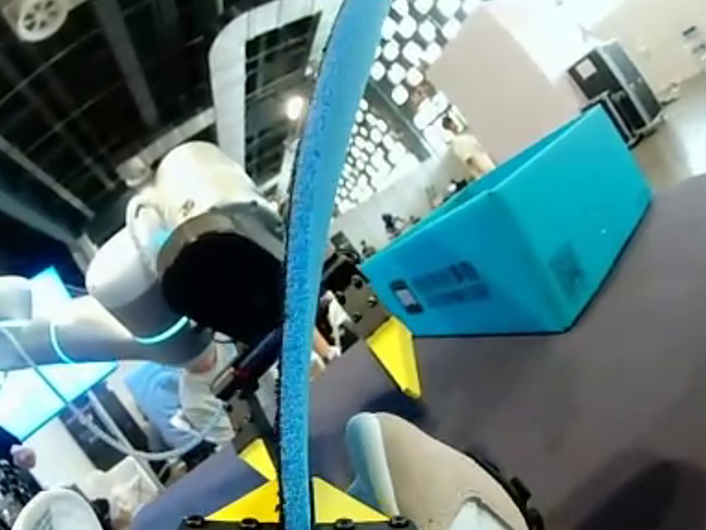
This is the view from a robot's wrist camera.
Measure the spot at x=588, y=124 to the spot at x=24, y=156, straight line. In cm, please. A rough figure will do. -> 607 cm
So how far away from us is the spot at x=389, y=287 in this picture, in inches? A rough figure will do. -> 22 in
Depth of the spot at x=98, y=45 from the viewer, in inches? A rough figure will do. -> 139 in
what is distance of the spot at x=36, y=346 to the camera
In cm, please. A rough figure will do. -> 43 cm
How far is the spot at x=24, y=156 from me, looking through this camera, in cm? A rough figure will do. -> 387 cm
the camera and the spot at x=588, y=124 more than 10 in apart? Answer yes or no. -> yes
